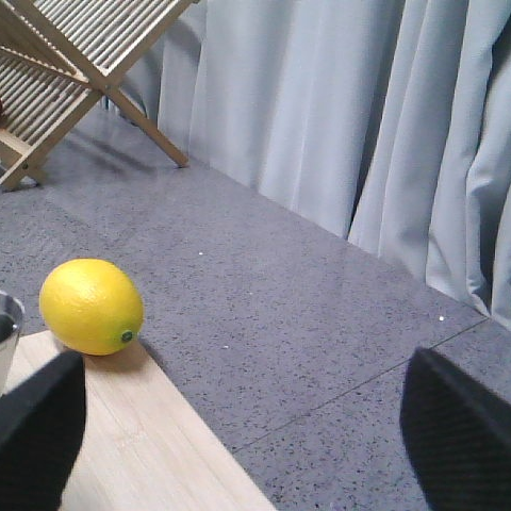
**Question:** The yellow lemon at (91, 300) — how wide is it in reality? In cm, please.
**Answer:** 7.2 cm.

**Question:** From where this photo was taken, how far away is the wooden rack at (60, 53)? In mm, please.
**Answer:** 705 mm.

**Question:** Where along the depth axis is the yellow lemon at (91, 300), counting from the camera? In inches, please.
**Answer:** 14.0 in.

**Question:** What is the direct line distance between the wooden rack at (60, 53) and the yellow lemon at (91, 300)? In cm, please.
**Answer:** 48.0 cm.

